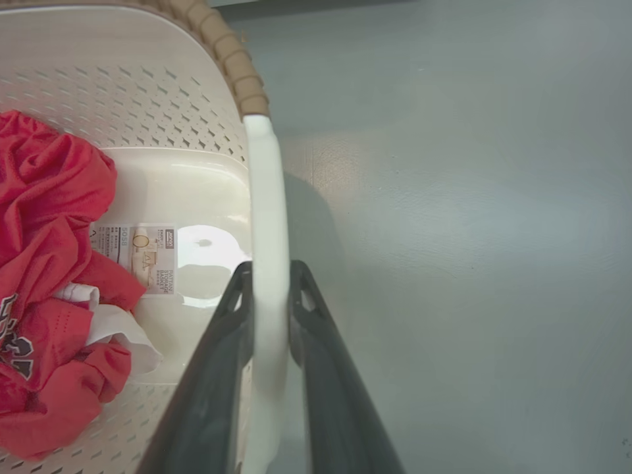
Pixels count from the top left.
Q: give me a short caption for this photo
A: gripper at the rim of a laundry basket
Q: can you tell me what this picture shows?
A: a gripper is at the rim of a white plastic basket with crumpled red fabric inside, next to a plain grey-green surface.
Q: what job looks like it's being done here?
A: it looks like the gripper is grasping the basket's rim, maybe to move it.
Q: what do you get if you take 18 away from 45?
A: 45 minus 18 is 27.
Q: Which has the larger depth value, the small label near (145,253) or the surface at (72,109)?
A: The small label near (145,253).
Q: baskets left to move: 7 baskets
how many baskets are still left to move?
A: 7 baskets
